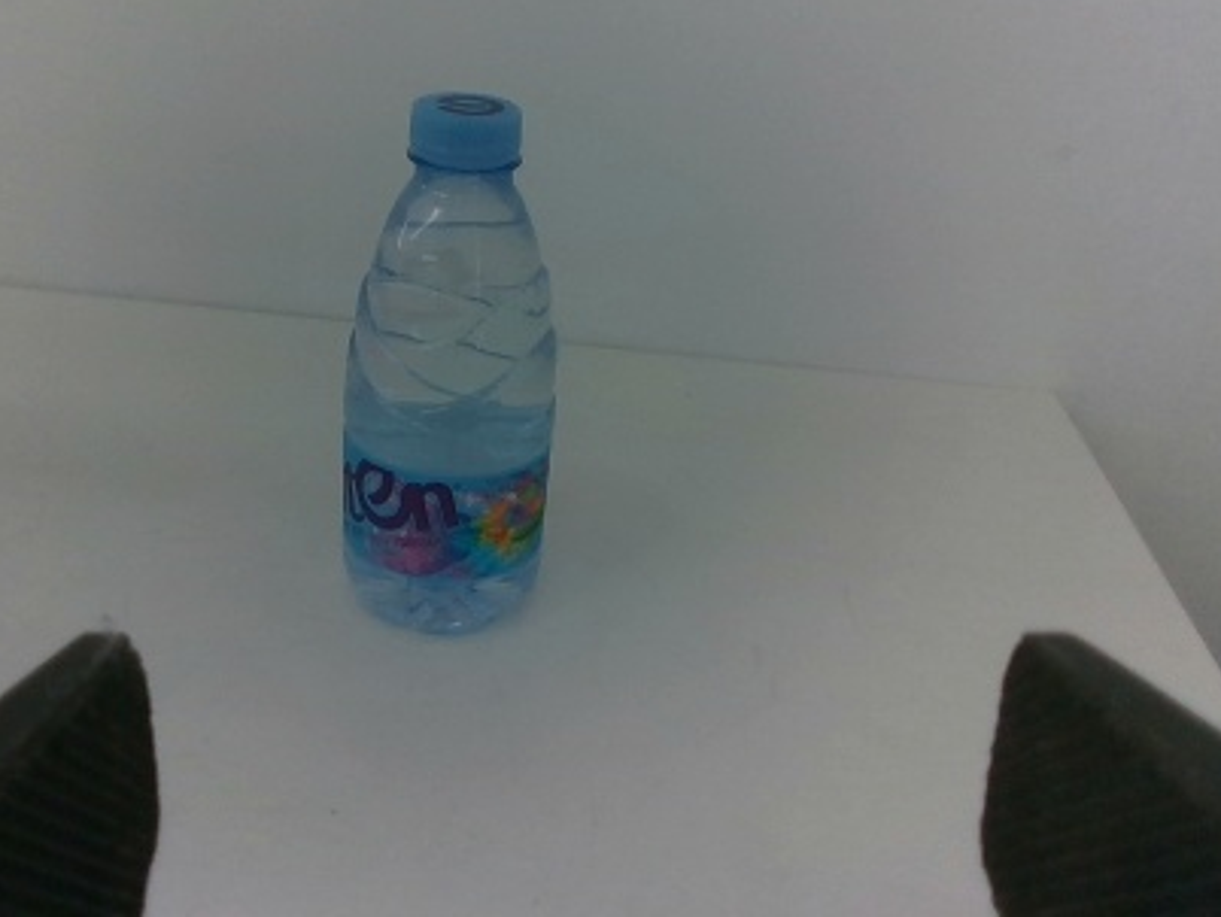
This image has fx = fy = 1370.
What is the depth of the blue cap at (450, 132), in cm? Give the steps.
Physical size ≈ 3.0 cm
Endpoints: (411, 132), (520, 132)
Apparent size = 520 - 411 = 109 px
Depth = focal length * physical size / apparent size = 1370 * 3.0 / 109 = 37.7 cm
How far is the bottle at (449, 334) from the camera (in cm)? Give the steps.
Physical size ≈ 16.7 cm
Endpoints: (449, 95), (449, 633)
Apparent size = 633 - 95 = 538 px
Depth = focal length * physical size / apparent size = 1370 * 16.7 / 538 = 42.5 cm
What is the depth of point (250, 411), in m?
0.572
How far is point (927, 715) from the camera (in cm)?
43.8
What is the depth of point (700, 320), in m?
0.662
